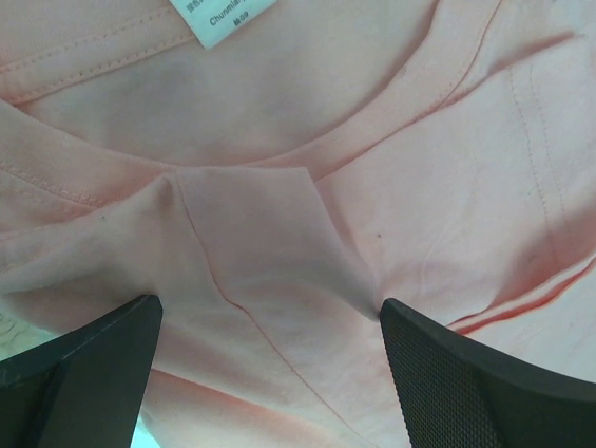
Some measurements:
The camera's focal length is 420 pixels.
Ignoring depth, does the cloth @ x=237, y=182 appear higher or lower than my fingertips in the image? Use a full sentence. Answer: The cloth @ x=237, y=182 is higher in the image.
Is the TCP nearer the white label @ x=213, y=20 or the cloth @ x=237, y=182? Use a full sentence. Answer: From the fingertips, the nearer of the white label @ x=213, y=20 and the cloth @ x=237, y=182 is the cloth.
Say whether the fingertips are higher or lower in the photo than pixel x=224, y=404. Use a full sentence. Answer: The fingertips are higher in the photo.
